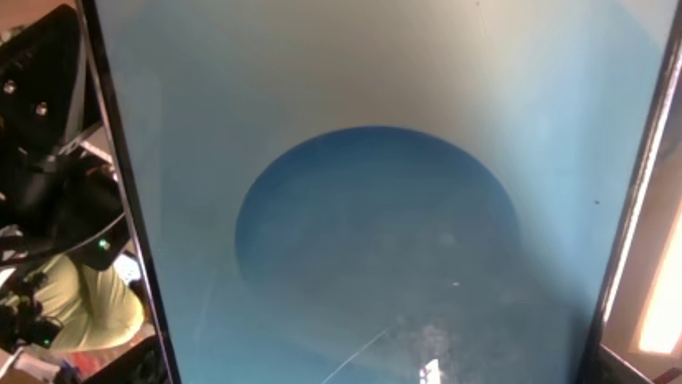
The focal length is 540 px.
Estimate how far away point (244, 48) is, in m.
0.066
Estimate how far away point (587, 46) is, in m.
0.065
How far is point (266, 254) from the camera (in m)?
0.079
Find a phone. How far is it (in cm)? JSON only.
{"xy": [386, 60], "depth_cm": 6.6}
